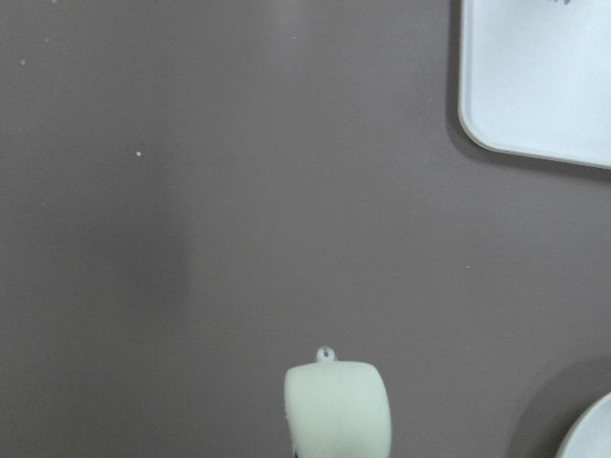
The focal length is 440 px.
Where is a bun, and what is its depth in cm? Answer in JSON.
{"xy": [339, 411], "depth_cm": 13.3}
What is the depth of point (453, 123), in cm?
37.6
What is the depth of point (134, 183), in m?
0.325
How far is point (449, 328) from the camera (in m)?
0.335
